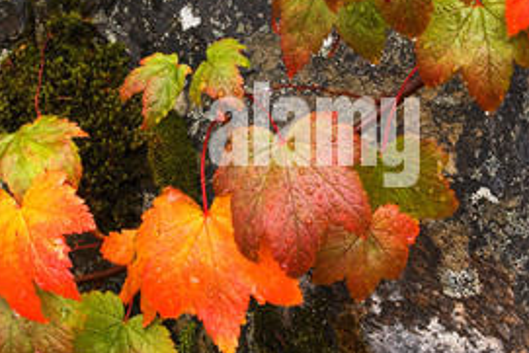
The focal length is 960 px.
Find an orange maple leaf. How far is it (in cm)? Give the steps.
Pixel: (198, 268)
Edges: (112, 235), (299, 303)
Span in pixels = sqrt((299 - 112)**2 + (303 - 235)**2) = 199 px
Actual span ~ 8.4 cm
Distance from the camera = focal length * actual span / span in pixels = 960 * 8.4 / 199 = 40.5 cm
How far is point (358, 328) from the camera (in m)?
0.511
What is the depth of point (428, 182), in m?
0.438
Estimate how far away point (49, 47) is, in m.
0.533
